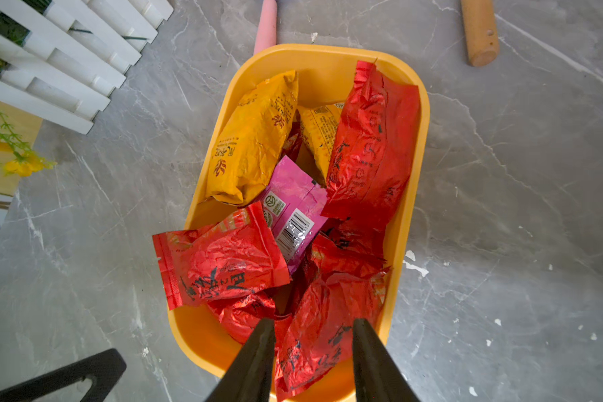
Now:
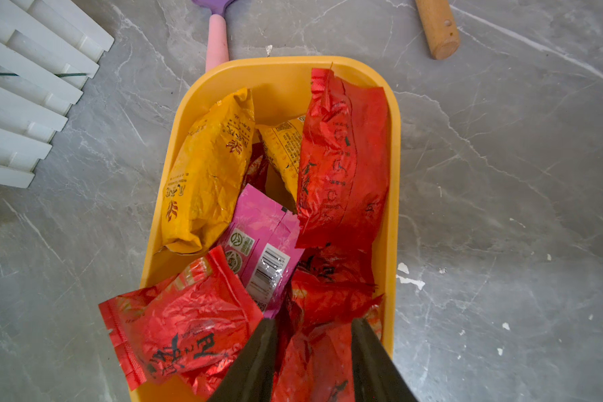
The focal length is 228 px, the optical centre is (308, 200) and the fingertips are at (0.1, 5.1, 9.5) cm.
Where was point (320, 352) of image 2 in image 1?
[333, 296]
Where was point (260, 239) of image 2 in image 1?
[290, 203]
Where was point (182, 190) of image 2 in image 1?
[232, 151]
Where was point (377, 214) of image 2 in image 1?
[396, 198]
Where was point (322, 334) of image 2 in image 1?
[336, 283]
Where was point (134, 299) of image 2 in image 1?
[180, 236]
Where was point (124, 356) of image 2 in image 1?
[168, 281]
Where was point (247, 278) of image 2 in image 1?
[276, 234]
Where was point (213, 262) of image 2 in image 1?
[251, 215]
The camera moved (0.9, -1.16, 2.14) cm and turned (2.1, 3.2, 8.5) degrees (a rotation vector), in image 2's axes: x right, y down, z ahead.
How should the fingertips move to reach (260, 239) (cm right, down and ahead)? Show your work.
Same point in image 1: (290, 203)
Lens distortion: small, but non-square pixels can throw off triangulation
Estimated depth ≈ 14.2 cm
Right of the camera ≈ -3.0 cm
Down from the camera ≈ 2.2 cm
From the fingertips = (right, down, depth) − fingertips = (-3.0, 2.2, 14.2) − (0.1, 5.1, 9.5) = (-3.1, -2.9, 4.7) cm
Would closing now pinch that exact spot? no
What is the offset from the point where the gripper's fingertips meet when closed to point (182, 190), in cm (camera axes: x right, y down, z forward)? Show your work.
Same point in image 1: (232, 151)
Lens distortion: small
Corrected for the turn = (232, 151) rotated by (-2.1, -3.2, -8.5) degrees = (212, 172)
Parallax in x = 212 − 182 = 30 px
Pixels from centre = 212 − 308 = -96 px
Depth = (focal length × move right − pixels from centre × move ahead) / parallax = (228 × 0.9 − (-96) × 2.14) / 30 = (205.2 − (-205.44)) / 30 = 410.64 / 30 = 13.7 cm
Right of the camera = (x − centre x) × depth / focal length = (182 − 308) × 13.7 / 228 = -7.6 cm
Down from the camera = (y − centre y) × depth / focal length = (190 − 200) × 13.7 / 228 = -0.6 cm
From the fingertips = (right, down, depth) − fingertips = (-7.6, -0.6, 13.7) − (0.1, 5.1, 9.5) = (-7.7, -5.7, 4.2) cm
Would closing now pinch that exact spot? no
